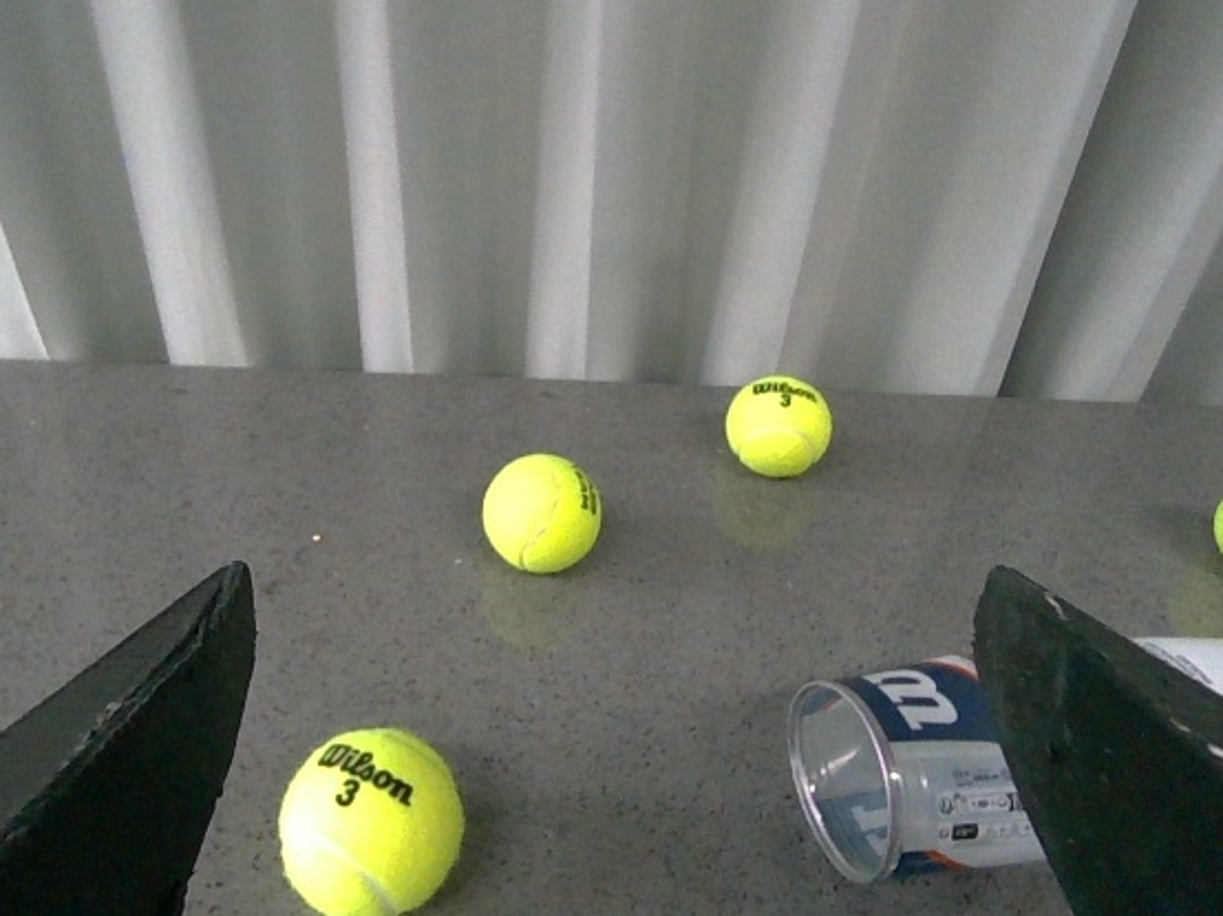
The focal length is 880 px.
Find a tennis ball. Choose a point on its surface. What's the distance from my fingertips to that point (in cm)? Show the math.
Where the fingertips would meet: at (603, 602), depth ≈ 10.2 cm
Tennis ball: at (374, 813), depth ≈ 30.9 cm
Ahead = object depth − fingertip depth = 30.9 − 10.2 = 20.7 cm
Right of the fingertips ≈ -6.3 cm
Down from the fingertips ≈ 11.8 cm
Distance = √(ahead² + right² + down²) = √(20.7² + (-6.3)² + 11.8²) = 24.6 cm
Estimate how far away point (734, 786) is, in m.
0.395
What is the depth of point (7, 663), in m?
0.430
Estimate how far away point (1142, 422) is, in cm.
70.5
